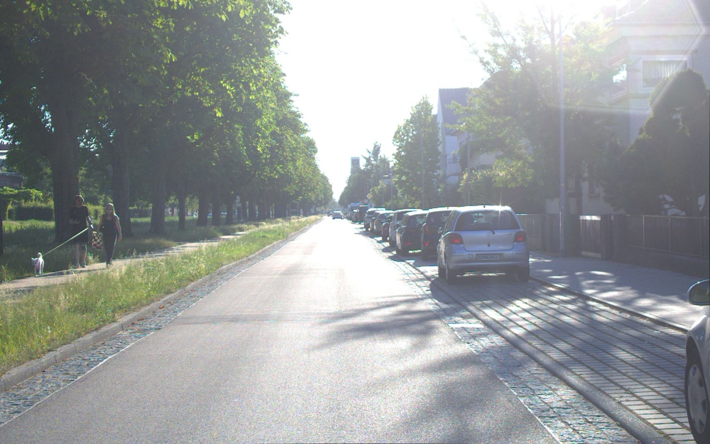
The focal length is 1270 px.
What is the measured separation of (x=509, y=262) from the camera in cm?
2459

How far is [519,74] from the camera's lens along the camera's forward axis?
42.4 metres

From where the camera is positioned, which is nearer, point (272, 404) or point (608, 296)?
point (272, 404)

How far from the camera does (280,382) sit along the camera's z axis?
10859mm

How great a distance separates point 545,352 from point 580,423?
14.3 ft

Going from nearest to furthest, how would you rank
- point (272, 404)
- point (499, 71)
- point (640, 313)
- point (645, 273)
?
point (272, 404), point (640, 313), point (645, 273), point (499, 71)

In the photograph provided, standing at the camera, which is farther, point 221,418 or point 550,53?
point 550,53

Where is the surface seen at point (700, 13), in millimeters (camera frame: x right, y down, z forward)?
(11217, -6518, 40796)

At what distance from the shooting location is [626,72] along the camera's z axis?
39044 millimetres

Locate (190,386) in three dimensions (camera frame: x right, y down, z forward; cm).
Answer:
(-136, 142, 1068)

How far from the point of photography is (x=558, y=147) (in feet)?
132

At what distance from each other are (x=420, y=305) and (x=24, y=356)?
30.2 feet

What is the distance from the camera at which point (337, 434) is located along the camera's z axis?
27.3 feet

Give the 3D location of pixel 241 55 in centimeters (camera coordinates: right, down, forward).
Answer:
(-322, -465, 3668)

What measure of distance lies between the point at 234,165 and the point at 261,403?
210 ft

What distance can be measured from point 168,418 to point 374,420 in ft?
4.93

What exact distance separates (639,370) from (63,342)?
6.26 metres

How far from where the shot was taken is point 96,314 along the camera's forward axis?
1607 centimetres

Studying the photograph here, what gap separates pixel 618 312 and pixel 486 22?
26.3 m

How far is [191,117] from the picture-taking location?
2173 inches

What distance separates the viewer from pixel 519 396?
33.7 ft

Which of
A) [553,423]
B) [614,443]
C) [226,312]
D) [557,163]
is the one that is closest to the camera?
[614,443]

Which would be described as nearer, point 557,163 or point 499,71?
point 557,163
